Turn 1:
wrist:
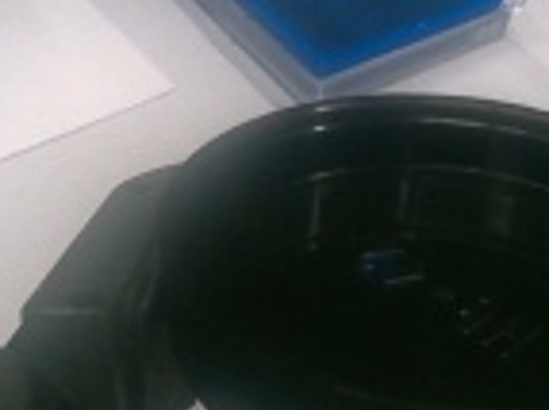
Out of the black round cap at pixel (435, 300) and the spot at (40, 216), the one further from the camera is the spot at (40, 216).
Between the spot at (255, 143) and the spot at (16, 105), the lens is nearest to the spot at (255, 143).
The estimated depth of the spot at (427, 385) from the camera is 9 centimeters.
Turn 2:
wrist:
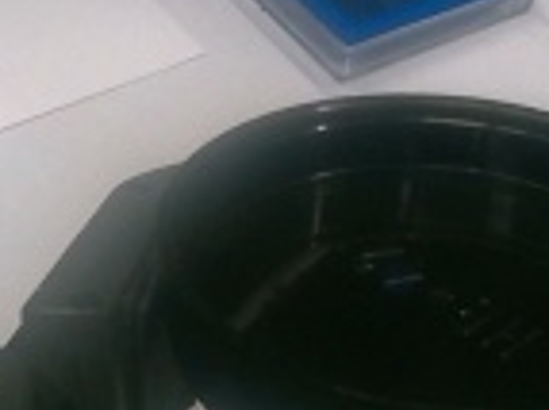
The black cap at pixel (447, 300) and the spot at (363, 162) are 3 centimeters apart.
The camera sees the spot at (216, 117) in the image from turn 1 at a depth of 25 centimeters.
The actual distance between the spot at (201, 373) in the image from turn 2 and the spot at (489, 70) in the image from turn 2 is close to 21 centimeters.
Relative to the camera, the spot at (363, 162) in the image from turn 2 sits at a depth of 14 centimeters.
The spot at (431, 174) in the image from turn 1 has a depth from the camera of 14 centimeters.
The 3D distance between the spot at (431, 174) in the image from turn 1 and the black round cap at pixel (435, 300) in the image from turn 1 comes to 3 centimeters.
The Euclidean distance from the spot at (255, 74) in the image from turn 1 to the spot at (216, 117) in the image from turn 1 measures 2 centimeters.
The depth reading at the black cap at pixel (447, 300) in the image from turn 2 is 11 centimeters.
